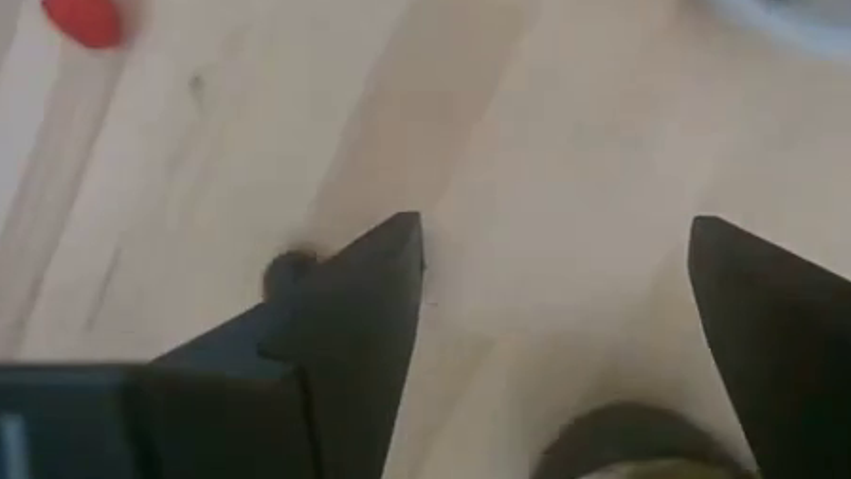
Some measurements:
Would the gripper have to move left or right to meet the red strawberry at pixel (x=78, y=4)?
Left, as far as I can tell.
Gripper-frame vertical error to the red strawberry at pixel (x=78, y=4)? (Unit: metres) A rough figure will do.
It's 0.03 m up in the gripper's frame.
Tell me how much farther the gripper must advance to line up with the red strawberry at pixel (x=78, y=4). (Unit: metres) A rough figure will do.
0.14 m from the fingertips.
